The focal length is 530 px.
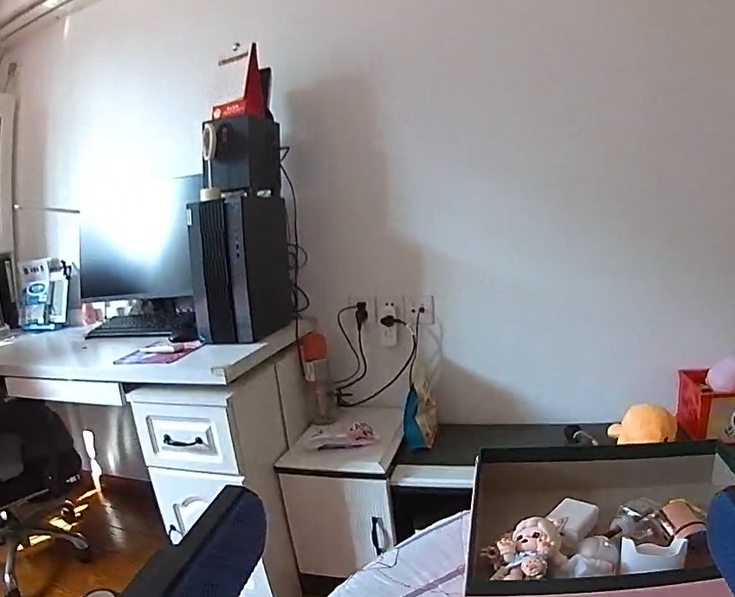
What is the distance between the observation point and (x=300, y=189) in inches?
62.68

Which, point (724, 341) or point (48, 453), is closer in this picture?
point (724, 341)

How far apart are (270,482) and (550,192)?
42.37 inches

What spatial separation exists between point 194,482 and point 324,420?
0.454 m

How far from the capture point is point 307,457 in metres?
1.329

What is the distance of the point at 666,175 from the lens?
1.309 metres

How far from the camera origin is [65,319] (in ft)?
6.126

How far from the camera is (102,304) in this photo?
5.953 feet

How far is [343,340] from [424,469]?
1.585 ft

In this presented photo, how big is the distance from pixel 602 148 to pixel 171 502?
1.490m

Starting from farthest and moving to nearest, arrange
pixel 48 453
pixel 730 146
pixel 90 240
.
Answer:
1. pixel 90 240
2. pixel 48 453
3. pixel 730 146

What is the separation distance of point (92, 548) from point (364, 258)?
143.0cm

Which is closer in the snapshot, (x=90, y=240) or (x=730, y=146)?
(x=730, y=146)

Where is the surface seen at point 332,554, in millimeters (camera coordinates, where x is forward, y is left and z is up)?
(1313, 119, -674)

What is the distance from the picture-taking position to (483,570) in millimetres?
356

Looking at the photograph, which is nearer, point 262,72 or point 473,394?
point 262,72

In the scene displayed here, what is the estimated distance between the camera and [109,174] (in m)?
1.798

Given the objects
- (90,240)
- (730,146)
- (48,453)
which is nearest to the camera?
(730,146)

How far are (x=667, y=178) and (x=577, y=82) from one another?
380 mm

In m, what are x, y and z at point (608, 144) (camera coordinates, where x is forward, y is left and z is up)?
(1.344, -0.655, 0.447)

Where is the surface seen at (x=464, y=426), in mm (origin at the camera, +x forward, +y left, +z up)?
(1515, -279, -377)

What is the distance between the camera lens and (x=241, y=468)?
1161 mm

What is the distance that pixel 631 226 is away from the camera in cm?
135.5
